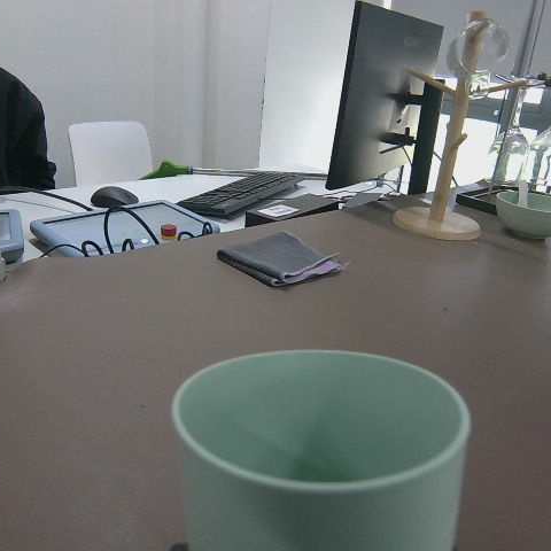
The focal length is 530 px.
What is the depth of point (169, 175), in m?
1.559
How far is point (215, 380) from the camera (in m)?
0.163
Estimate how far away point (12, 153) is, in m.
1.431
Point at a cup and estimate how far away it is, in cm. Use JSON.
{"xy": [320, 448], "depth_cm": 17.5}
